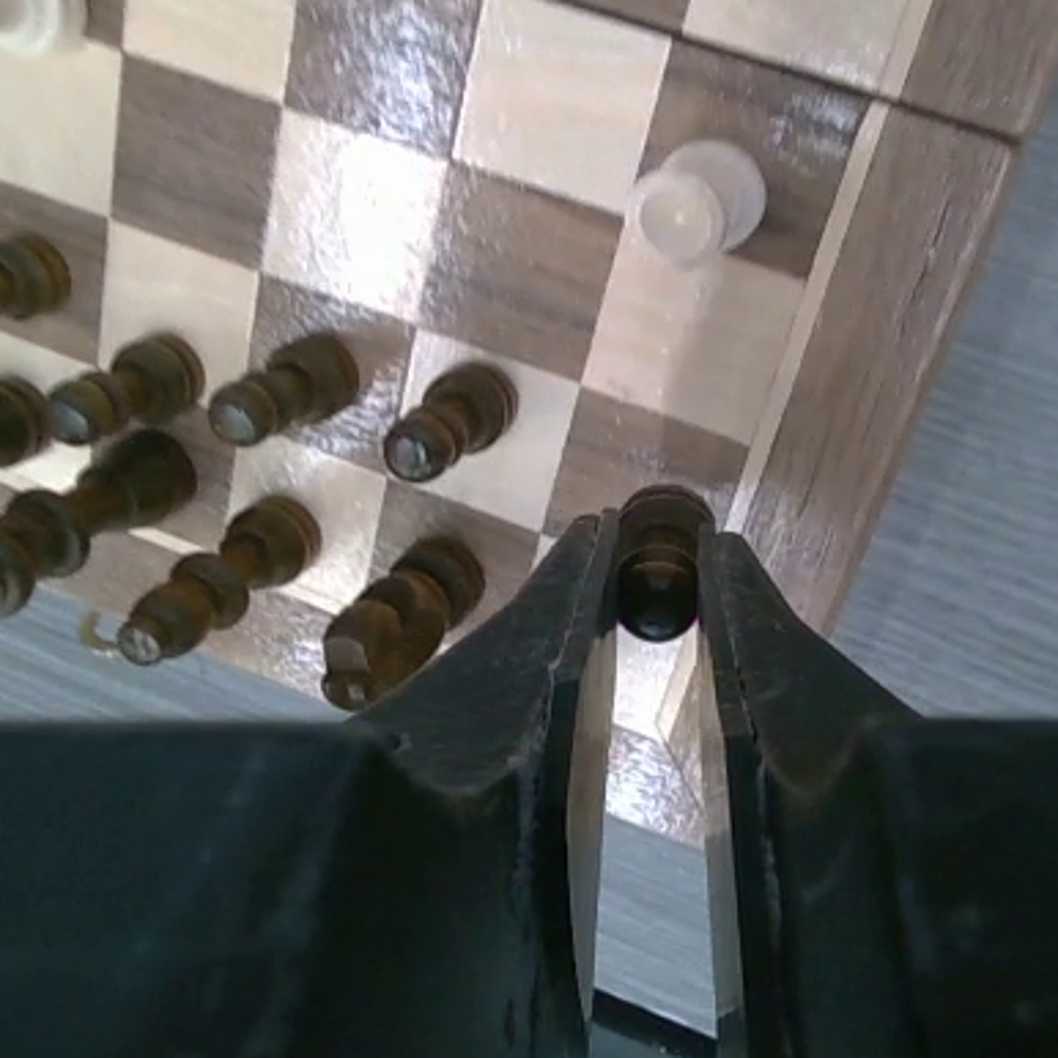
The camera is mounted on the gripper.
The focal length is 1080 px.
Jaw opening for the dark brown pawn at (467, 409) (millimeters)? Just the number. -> 11
